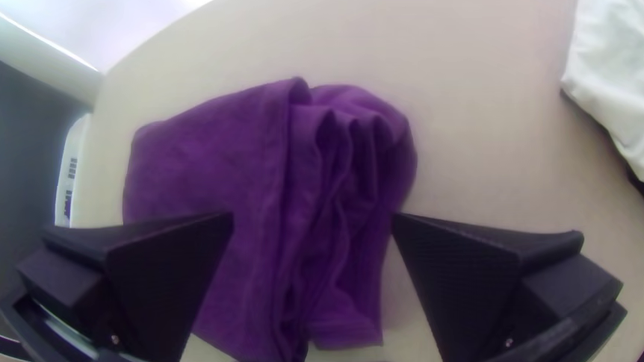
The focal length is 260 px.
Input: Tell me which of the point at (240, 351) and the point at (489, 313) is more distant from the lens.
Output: the point at (240, 351)
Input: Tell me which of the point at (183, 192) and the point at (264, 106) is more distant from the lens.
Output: the point at (183, 192)
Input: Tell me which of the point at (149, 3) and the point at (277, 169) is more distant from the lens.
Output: the point at (149, 3)
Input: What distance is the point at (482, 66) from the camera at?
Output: approximately 15.6 cm
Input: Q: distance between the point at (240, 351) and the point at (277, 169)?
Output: approximately 11.8 cm
